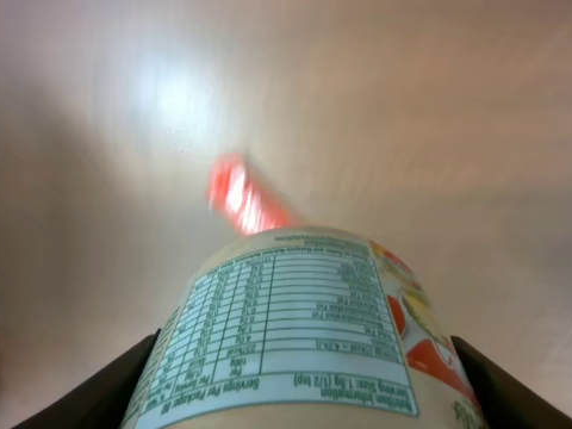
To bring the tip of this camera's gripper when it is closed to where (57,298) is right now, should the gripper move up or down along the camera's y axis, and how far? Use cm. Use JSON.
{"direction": "down", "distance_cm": 4.6}

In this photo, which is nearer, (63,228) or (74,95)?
(74,95)

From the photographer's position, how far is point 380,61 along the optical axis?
24.8 cm

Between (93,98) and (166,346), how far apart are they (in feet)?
1.007

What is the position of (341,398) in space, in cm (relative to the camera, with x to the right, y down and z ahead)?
(0.8, 2.6, 5.5)

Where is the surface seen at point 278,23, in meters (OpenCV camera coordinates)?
(-0.005, -0.131, 0.264)

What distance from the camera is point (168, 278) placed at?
335 millimetres

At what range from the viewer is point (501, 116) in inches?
9.11

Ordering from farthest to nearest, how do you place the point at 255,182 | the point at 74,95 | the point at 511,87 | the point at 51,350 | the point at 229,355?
the point at 51,350 → the point at 74,95 → the point at 255,182 → the point at 511,87 → the point at 229,355

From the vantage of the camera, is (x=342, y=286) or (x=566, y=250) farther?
(x=566, y=250)

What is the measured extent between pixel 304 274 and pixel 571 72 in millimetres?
234

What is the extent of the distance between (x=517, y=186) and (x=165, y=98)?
0.851ft

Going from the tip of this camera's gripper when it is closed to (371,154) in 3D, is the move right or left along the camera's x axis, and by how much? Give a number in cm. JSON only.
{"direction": "right", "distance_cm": 5.4}

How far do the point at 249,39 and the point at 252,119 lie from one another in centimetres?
5.5

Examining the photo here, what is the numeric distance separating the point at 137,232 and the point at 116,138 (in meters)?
0.080

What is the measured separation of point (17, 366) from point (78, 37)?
1.117 ft

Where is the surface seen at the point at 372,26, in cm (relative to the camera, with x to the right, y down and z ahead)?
(5.6, -12.1, 24.5)

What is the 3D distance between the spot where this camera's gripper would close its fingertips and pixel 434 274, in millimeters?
195

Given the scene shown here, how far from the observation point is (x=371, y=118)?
257 millimetres

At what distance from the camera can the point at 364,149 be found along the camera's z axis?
262 millimetres

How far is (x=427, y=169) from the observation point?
0.251 metres

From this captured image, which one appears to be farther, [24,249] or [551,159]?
[24,249]

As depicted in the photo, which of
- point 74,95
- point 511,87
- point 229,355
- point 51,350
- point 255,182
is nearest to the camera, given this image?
point 229,355

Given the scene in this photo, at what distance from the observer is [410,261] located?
0.266m

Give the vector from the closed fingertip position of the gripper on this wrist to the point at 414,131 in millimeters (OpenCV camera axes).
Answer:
(79, -89, 155)

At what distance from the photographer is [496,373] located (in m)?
0.070

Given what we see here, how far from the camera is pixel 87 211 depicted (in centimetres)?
34.9
